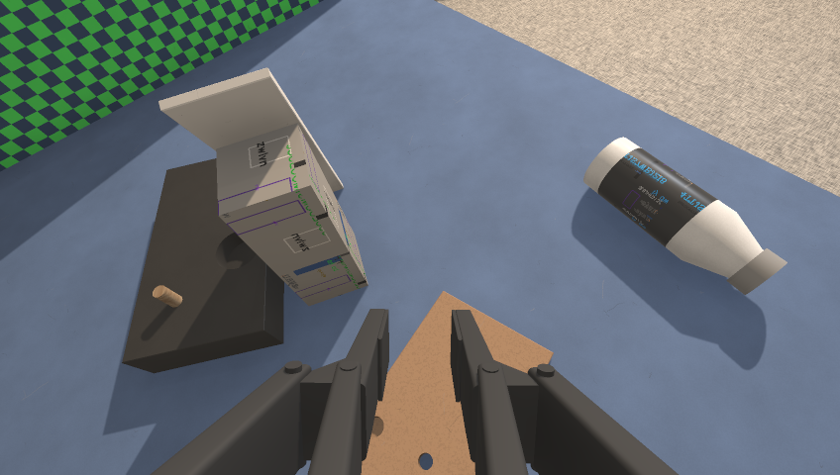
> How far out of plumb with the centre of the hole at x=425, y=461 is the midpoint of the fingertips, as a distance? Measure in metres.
0.043m
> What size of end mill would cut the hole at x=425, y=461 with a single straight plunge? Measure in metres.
0.009m
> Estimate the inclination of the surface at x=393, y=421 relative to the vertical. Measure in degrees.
90°
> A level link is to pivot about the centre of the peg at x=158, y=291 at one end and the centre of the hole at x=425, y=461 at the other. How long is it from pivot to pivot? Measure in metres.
0.207m
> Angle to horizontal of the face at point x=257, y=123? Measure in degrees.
66°
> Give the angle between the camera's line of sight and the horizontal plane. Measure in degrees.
57°
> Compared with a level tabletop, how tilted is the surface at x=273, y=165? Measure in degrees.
0°
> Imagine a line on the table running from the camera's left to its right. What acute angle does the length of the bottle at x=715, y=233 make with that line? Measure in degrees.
57°
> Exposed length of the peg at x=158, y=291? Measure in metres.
0.018m
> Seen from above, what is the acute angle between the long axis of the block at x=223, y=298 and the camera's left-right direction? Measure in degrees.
79°
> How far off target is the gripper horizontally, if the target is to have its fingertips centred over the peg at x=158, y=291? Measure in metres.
0.200m
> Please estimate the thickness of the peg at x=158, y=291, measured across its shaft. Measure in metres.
0.009m
